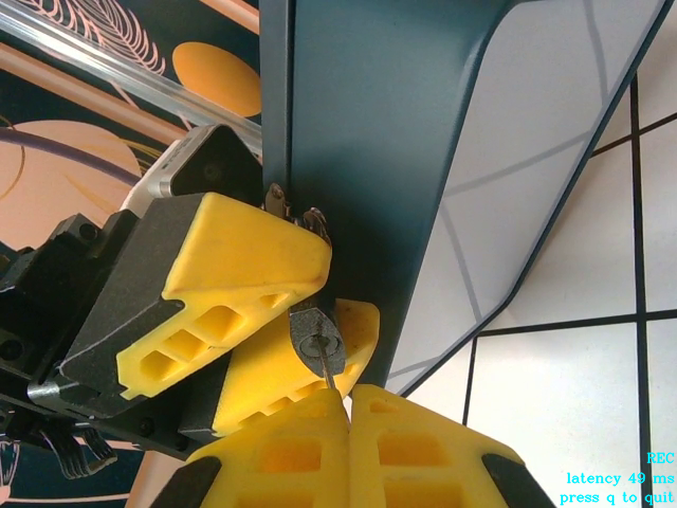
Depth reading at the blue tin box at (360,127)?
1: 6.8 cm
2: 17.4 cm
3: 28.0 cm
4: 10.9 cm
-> 4
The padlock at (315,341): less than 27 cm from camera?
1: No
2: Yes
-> 2
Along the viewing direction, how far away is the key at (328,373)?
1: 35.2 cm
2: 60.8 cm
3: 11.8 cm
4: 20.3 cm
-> 3
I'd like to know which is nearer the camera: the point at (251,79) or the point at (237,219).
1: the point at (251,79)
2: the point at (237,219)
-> 2
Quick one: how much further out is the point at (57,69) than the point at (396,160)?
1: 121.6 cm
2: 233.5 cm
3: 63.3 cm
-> 3
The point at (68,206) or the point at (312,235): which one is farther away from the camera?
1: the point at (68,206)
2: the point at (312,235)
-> 1
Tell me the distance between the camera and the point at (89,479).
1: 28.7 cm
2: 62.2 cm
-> 2
